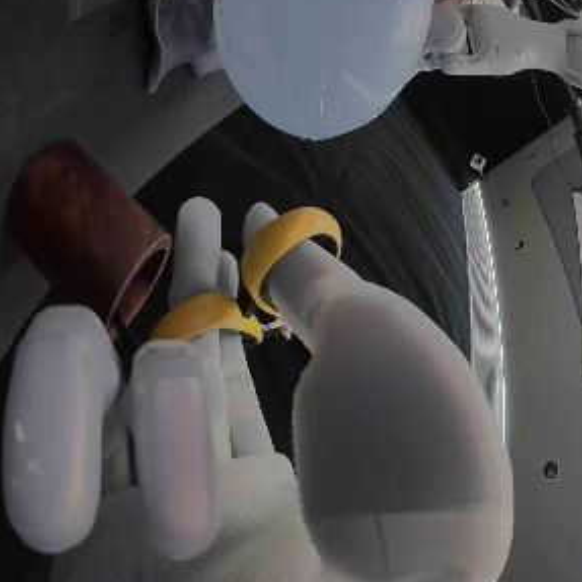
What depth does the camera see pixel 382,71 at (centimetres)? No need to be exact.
The camera is 17 centimeters from pixel 382,71.
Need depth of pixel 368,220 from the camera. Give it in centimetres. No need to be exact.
Approximately 118 centimeters.
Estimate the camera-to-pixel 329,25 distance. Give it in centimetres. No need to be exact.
I'd say 14 centimeters.
